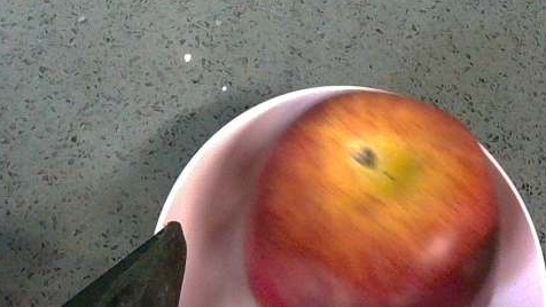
the apple depth estimate ... 0.10 m
